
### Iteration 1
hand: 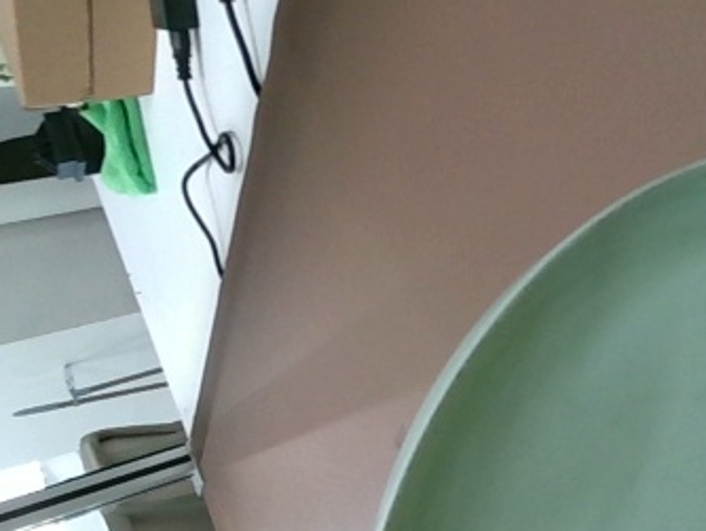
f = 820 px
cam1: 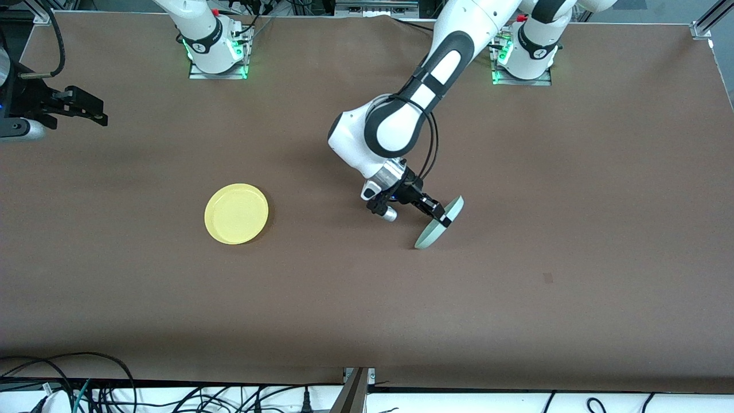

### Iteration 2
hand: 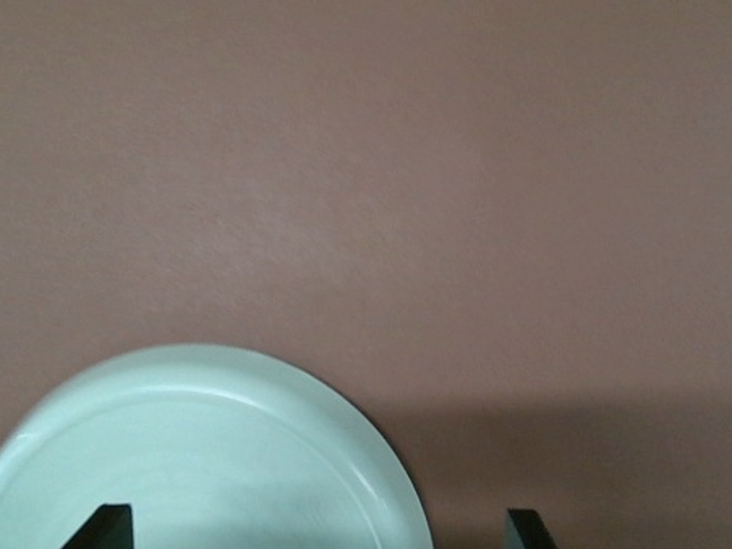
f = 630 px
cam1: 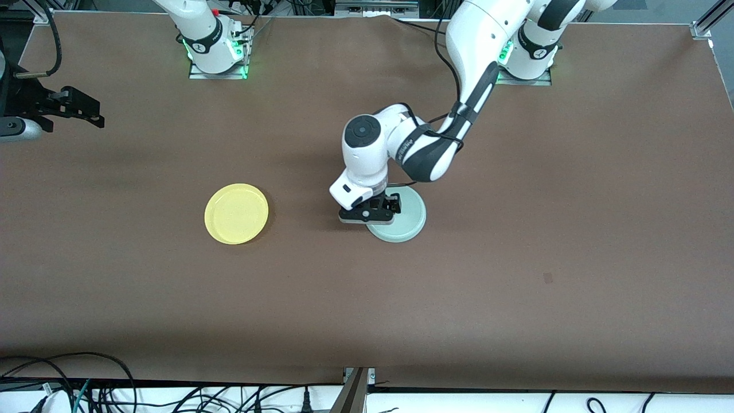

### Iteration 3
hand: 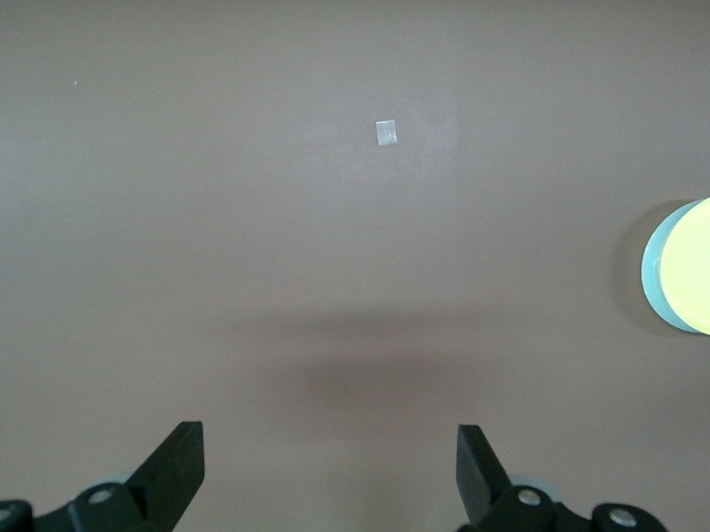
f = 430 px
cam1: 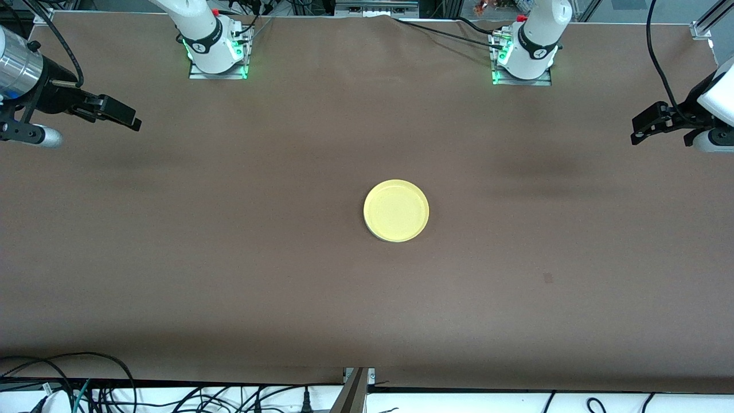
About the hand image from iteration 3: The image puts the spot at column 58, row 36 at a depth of 55.4 cm.
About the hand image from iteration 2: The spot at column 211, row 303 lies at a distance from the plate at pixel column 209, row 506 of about 7.4 cm.
